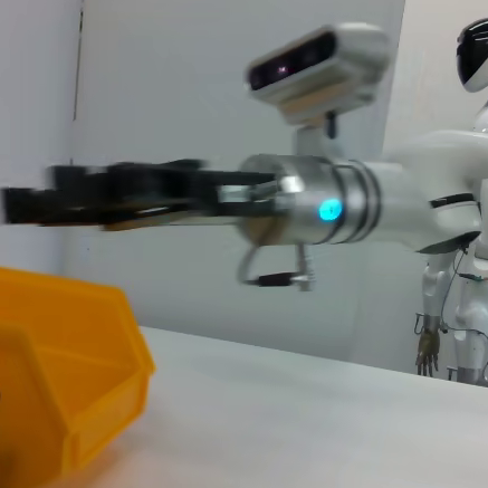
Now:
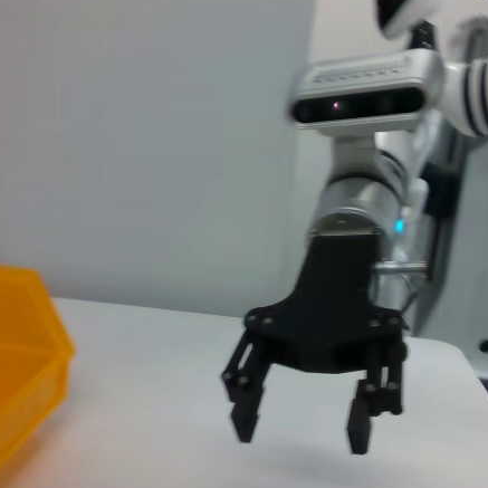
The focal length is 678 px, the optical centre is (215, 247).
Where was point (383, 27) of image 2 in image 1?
[466, 79]
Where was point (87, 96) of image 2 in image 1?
[175, 136]
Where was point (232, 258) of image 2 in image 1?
[308, 296]
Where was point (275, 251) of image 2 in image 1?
[352, 291]
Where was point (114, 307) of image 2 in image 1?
[190, 338]
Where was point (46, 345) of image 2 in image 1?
[128, 360]
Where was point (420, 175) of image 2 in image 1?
out of view
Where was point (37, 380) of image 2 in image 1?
[119, 389]
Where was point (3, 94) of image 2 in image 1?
[98, 133]
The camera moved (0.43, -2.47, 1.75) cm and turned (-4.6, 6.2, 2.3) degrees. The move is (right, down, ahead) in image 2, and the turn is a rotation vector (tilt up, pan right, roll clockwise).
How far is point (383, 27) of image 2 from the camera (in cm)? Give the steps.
Match in image 1: (466, 79)
Lens distortion: small
With the camera's turn undone = (466, 79) rotated by (4.6, -6.2, -2.3) degrees = (382, 18)
Shift in y = 18 - 27 = -9 px, too small to triangulate
Depth ≈ 205.1 cm
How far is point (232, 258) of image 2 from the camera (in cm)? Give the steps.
Match in image 1: (308, 296)
Lens distortion: small
With the camera's turn undone = (308, 296) rotated by (4.6, -6.2, -2.3) degrees = (235, 239)
Shift in y = 239 - 258 = -19 px
Pixels from centre = 239 - 247 = -8 px
Depth = (focal length × move down - pixels from centre × move ahead) / shift = (678 × (-2.47) - (-8) × 1.75) / (-19) = (-1674.66 - (-14)) / (-19) = -1660.66 / (-19) = 87.4 cm
